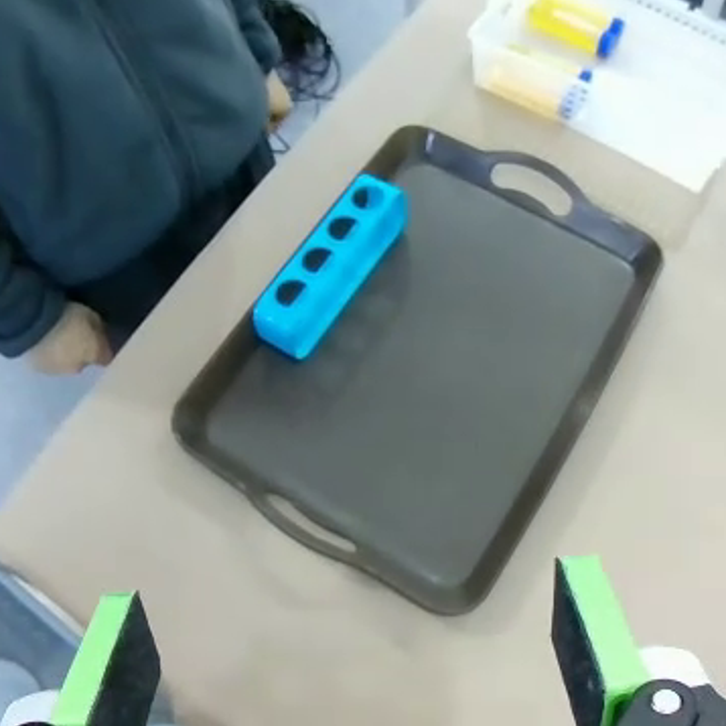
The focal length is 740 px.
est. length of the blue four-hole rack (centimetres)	18.0
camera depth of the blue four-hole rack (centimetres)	59.9
